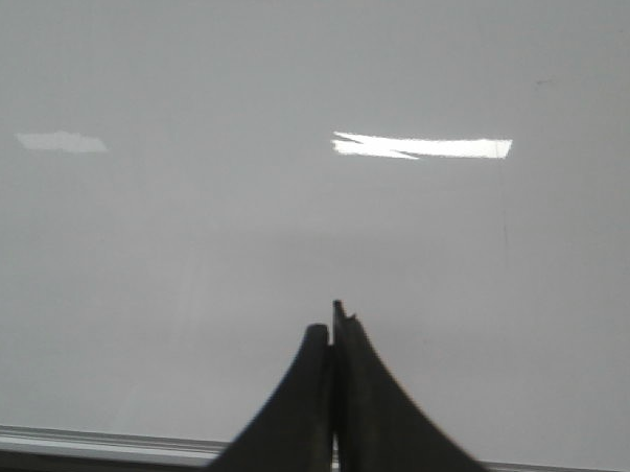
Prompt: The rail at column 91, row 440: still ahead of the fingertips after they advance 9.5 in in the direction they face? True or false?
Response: false

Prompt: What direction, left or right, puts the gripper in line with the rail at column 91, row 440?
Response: left

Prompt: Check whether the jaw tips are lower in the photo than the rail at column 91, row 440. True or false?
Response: false

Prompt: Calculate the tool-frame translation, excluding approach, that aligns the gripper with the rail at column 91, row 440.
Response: 6.8 in to the left and 8.1 in down

